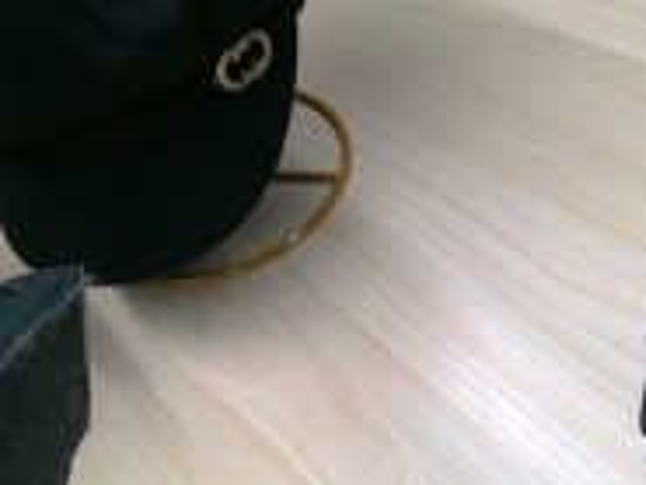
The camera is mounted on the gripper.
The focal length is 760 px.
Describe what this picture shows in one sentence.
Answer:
A dark cap with a gold-coloured emblem sits over a brass-coloured ring-shaped stand on a pale wood-grain surface, with a piece of dark denim-like fabric at the lower left.
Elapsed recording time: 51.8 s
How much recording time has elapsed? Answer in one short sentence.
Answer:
The elapsed recording time is 51.8 s.
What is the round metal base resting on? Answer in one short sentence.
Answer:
The round metal base is resting on a pale wood-grain surface.
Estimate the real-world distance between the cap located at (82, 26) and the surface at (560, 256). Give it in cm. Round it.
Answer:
23 cm
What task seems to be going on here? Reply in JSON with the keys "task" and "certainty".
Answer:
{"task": "handling or placing a dark cap on a stand", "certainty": "low"}
